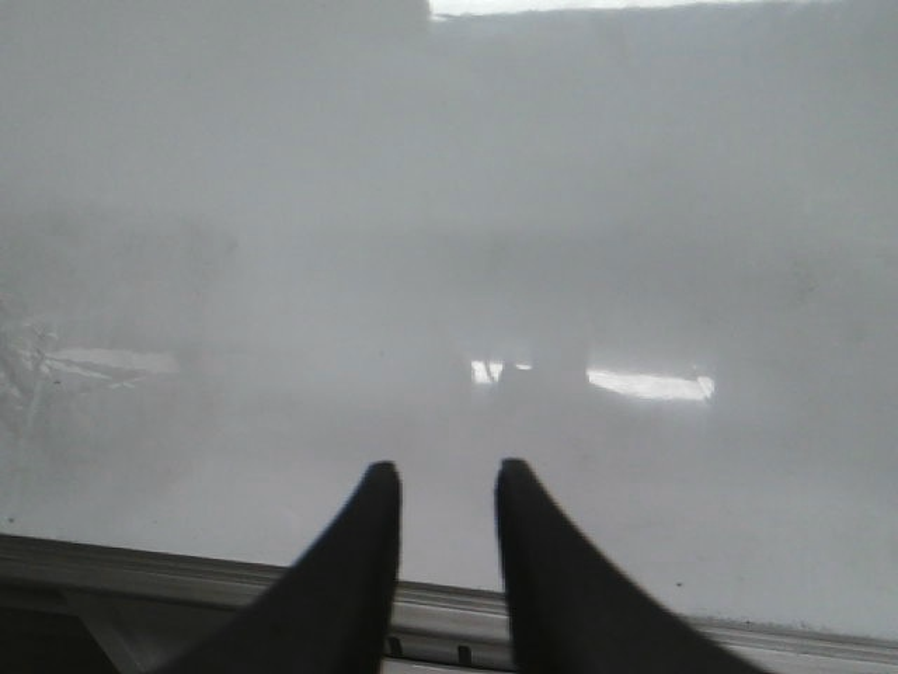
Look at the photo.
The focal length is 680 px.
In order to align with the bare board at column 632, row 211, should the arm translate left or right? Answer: Right
